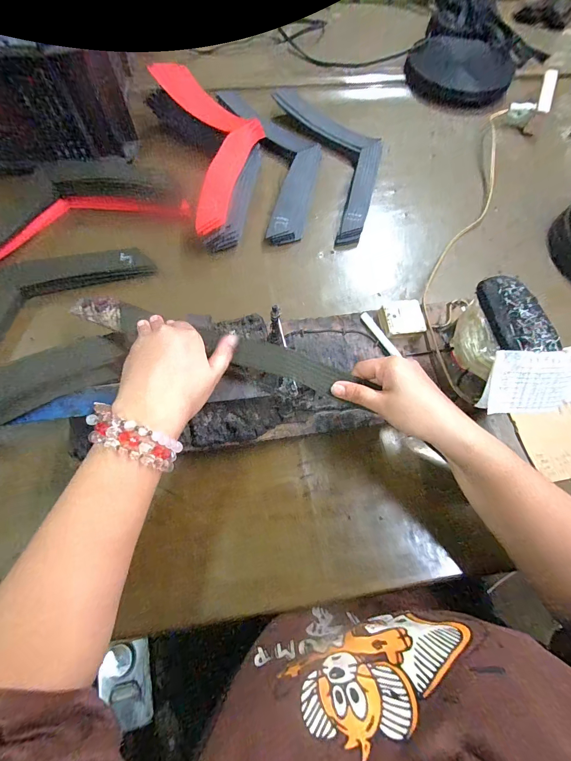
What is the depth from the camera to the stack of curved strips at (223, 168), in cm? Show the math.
Edges: (175, 63), (229, 249)
Real size across the line of sight: about 30.5 cm
Apparent size = sqrt((229 - 175)^2 + (249 - 63)^2) = 194 px
Focal length: about 330 px
Depth = focal length * real size / apparent size = 330 * 30.5 / 194 = 51.9 cm
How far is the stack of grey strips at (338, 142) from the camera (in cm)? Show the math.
Edges: (286, 88), (351, 246)
Real size across the line of sight: about 29.7 cm
Apparent size = sqrt((351 - 286)^2 + (246 - 88)^2) = 171 px
Depth = focal length * real size / apparent size = 330 * 29.7 / 171 = 57.3 cm
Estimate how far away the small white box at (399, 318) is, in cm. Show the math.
Edges: (378, 319), (424, 319)
Real size across the line of sight: about 5.8 cm
Apparent size = 424 - 378 = 46 px
Depth = focal length * real size / apparent size = 330 * 5.8 / 46 = 41.6 cm
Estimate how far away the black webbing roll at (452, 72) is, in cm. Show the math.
Edges: (404, 65), (512, 80)
Real size across the line of sight: about 22.1 cm
Apparent size = sqrt((512 - 404)^2 + (80 - 65)^2) = 109 px
Depth = focal length * real size / apparent size = 330 * 22.1 / 109 = 66.9 cm
